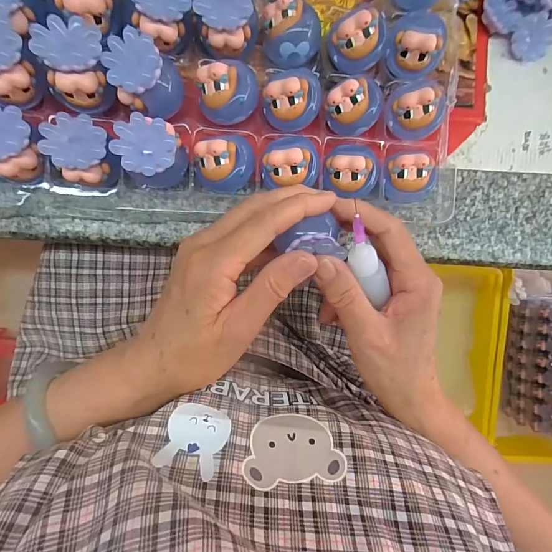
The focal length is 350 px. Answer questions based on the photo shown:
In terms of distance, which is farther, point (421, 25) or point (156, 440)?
point (421, 25)

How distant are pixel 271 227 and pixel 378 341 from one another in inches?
3.49

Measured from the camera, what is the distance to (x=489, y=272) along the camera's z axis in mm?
1066

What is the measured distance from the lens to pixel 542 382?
1.016 meters

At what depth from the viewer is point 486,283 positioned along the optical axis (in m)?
1.072

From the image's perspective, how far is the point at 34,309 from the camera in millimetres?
344

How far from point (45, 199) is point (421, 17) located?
301 millimetres

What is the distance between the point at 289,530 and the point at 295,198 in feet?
0.526

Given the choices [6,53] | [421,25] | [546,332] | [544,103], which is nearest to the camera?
[6,53]

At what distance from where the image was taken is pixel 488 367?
1.052 m

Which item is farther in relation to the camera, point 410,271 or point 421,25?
point 421,25

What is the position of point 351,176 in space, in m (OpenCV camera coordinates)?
(0.054, -0.071, 0.252)

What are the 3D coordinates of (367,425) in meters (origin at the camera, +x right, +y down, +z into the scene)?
(0.053, 0.087, 0.205)

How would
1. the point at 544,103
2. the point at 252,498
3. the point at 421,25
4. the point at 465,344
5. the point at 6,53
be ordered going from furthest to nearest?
1. the point at 465,344
2. the point at 544,103
3. the point at 421,25
4. the point at 6,53
5. the point at 252,498

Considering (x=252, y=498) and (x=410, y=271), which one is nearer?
(x=252, y=498)

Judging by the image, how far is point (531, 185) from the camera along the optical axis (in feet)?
1.035

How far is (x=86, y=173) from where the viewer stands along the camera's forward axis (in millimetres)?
227

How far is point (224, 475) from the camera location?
168mm

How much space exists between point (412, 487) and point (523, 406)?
1163 millimetres

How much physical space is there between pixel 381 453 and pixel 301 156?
18.4cm

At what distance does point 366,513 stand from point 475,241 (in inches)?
9.53

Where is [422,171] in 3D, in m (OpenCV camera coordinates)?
(0.106, -0.076, 0.255)

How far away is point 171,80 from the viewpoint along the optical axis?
23.1 centimetres
